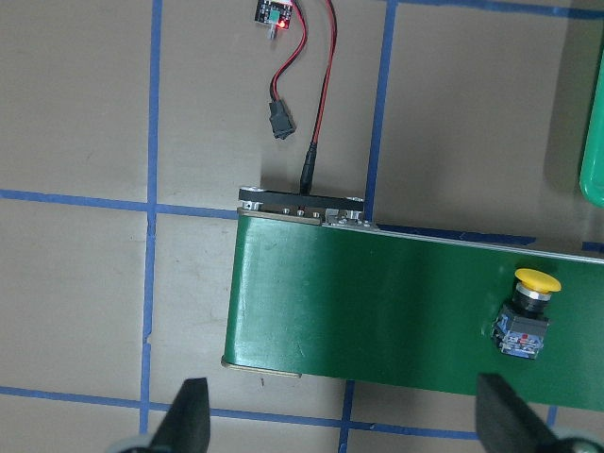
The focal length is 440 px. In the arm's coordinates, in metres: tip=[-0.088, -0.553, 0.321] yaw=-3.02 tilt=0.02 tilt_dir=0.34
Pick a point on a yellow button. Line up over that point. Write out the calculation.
Yellow button: pixel (535, 280)
Spot straight below the gripper: (323, 257)
Offset right in the picture ≈ 0.190 m
Offset up in the picture ≈ -0.021 m
Picture right, in the arm's axes = (cos(yaw), sin(yaw)) = (cos(-3.02), sin(-3.02)) = (-0.993, -0.121)
Picture up, in the arm's axes = (-sin(yaw), cos(yaw)) = (0.121, -0.993)
Move = offset right · picture right + offset up · picture up = 0.190 · (-0.993, -0.121) + (-0.021) · (0.121, -0.993) = (-0.191, -0.002) m
New position = tip + move = (-0.088, -0.553) + (-0.191, -0.002) = (-0.279, -0.555) m
Distance to move = √((-0.191)² + (-0.002)²) = 0.191 m
Lined up before moving (within 0.02 m)? 0.191 ≥ 0.02, so no
